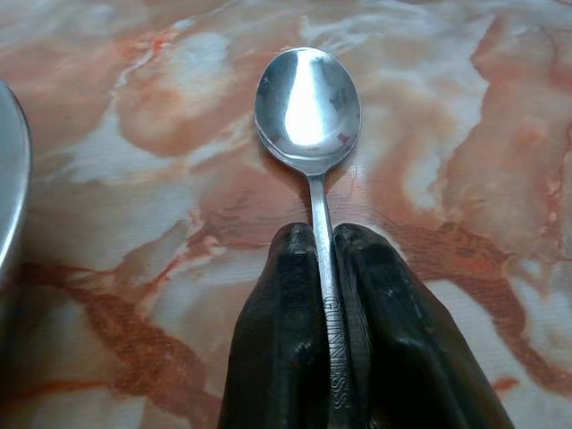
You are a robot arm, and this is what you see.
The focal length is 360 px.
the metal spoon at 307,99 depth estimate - 5.7 in
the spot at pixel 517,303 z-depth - 3.9 in
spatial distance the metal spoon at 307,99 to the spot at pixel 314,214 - 2.1 in
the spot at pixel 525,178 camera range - 5.0 in
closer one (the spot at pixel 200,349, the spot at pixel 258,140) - the spot at pixel 200,349
